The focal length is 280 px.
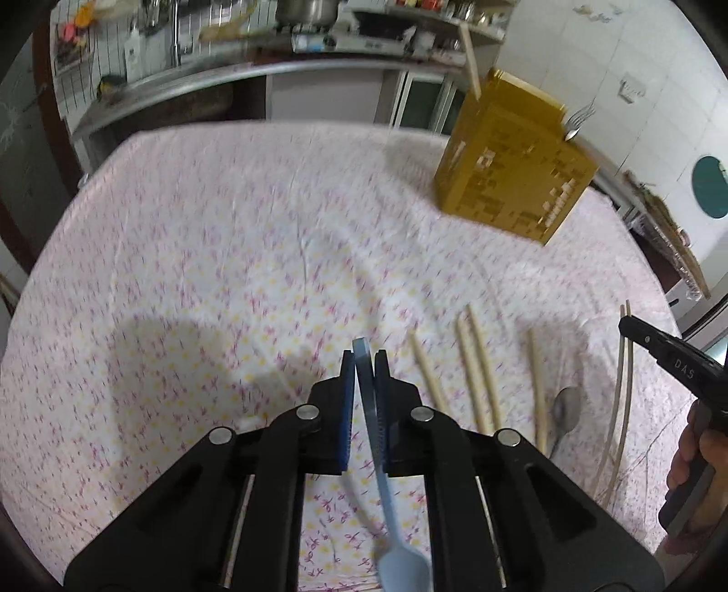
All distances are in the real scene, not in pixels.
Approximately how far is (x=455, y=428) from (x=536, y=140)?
258 mm

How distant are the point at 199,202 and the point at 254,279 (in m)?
0.117

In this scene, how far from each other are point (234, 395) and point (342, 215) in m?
0.178

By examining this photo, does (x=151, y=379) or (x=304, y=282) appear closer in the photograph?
(x=151, y=379)

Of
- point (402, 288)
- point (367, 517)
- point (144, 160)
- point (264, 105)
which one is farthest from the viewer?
point (264, 105)

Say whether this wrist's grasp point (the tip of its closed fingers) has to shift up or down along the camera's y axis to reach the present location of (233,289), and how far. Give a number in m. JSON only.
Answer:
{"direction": "up", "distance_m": 0.036}

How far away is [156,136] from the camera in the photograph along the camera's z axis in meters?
0.301

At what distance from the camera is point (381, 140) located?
1.170 ft

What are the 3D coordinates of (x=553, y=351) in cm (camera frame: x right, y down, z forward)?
(17.4, 5.5, 21.0)

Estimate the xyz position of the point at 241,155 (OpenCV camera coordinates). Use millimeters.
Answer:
(-147, -163, 289)

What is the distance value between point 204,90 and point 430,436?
0.966 meters

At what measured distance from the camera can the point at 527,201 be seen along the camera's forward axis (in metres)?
0.256

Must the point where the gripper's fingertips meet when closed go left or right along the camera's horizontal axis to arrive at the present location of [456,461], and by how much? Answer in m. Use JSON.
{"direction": "right", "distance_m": 0.023}

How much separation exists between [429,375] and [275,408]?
0.101 m

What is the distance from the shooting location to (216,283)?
190mm

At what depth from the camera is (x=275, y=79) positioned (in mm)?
675

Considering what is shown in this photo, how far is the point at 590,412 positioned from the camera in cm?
17.9

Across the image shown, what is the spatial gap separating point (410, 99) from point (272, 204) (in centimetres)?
119.0

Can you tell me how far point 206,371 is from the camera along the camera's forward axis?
0.507 feet

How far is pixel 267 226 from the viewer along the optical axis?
9.04 inches

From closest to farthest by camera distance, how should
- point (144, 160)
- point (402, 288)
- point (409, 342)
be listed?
point (409, 342) < point (402, 288) < point (144, 160)

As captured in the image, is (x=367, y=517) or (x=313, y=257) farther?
(x=313, y=257)

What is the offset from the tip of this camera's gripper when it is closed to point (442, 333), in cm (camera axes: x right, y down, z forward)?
(5.9, -0.3, 7.2)

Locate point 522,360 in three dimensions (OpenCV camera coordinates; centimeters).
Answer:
(13.0, 5.7, 20.0)

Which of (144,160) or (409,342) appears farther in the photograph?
(144,160)

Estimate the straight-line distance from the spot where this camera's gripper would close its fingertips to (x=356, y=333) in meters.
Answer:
0.061

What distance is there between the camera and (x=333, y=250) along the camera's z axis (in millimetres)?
227
